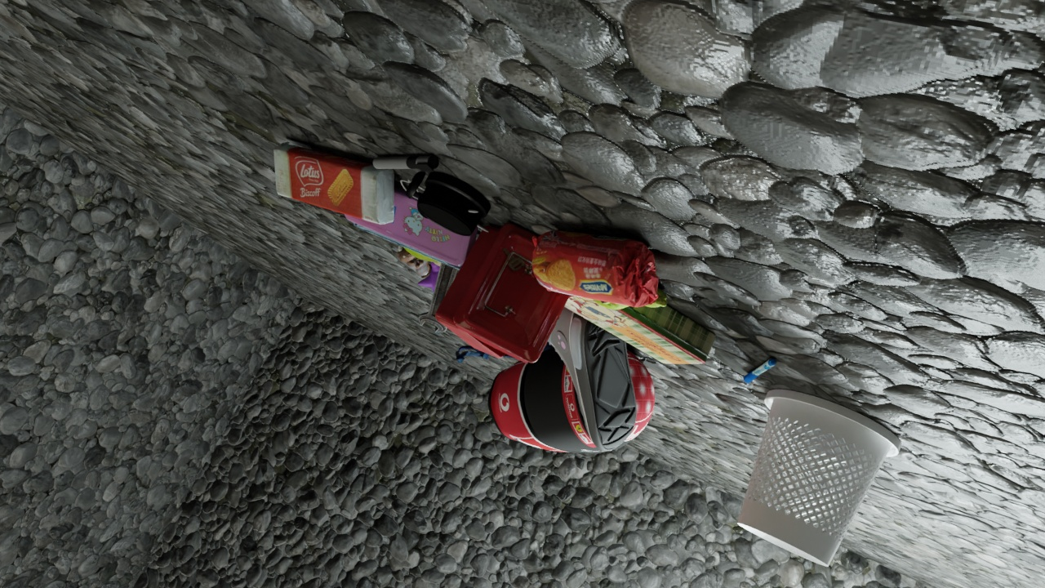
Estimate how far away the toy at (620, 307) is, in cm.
91.2
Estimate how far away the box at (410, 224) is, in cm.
109.2
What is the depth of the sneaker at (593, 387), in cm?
117.8
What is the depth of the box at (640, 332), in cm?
102.4
